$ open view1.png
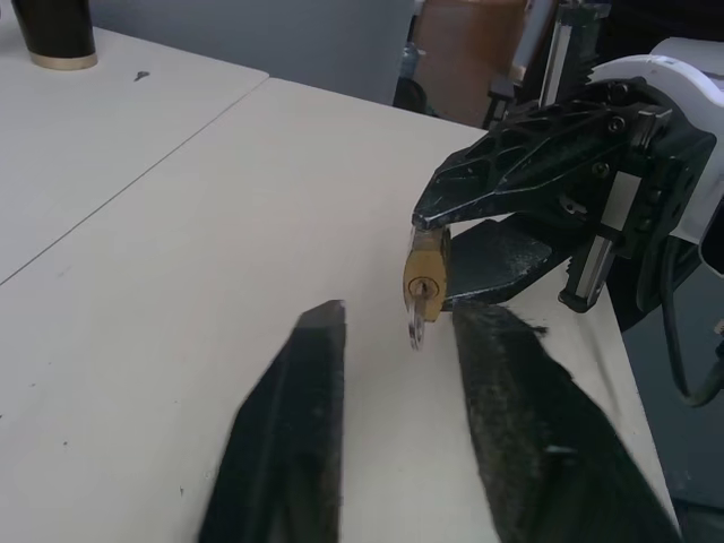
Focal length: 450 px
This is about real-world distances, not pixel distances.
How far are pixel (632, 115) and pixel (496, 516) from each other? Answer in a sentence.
The distance is about 116 millimeters.
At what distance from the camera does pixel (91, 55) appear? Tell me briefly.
Around 496 millimeters.
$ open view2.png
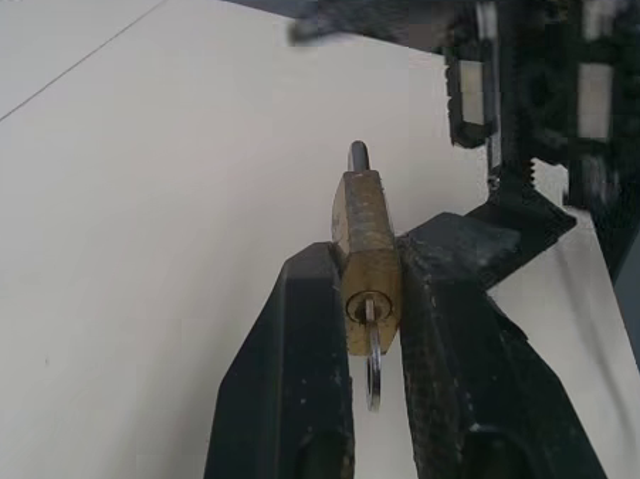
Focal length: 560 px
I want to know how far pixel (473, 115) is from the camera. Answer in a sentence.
The camera is 149 millimeters from pixel (473, 115).
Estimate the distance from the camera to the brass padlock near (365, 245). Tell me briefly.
Roughly 90 millimeters.
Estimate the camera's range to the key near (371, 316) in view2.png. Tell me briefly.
Close to 95 millimeters.
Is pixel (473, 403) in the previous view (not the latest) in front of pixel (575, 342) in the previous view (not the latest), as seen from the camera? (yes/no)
yes
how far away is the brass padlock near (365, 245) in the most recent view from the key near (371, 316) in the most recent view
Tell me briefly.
Best guess: 13 millimeters.
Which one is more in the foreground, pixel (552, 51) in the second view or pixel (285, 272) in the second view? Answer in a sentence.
Pixel (285, 272) in the second view is closest.
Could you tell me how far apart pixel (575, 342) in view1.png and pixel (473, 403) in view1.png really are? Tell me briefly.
Estimated: 253 millimeters.
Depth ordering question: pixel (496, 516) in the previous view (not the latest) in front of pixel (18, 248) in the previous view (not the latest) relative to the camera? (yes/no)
yes
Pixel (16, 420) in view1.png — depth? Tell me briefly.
Approximately 200 millimeters.
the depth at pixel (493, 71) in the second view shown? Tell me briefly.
Maybe 140 millimeters.
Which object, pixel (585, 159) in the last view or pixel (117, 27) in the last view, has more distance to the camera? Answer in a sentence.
Pixel (117, 27) in the last view is the farther one.
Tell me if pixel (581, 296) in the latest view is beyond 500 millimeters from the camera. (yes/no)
no
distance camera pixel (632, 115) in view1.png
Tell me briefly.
127 millimeters from the camera.
